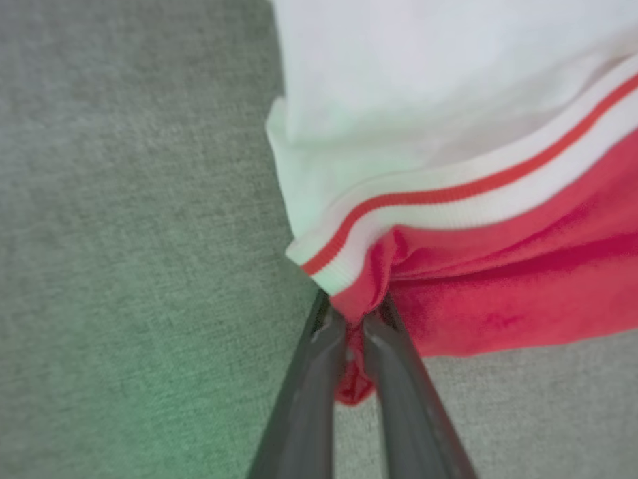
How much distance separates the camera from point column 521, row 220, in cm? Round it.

Maybe 8 cm.

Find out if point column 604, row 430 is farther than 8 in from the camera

no

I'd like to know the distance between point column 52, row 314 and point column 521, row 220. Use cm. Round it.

Approximately 13 cm.

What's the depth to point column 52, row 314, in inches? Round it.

4 in, roughly.

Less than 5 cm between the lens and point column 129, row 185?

no

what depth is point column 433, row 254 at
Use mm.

It's 86 mm away.

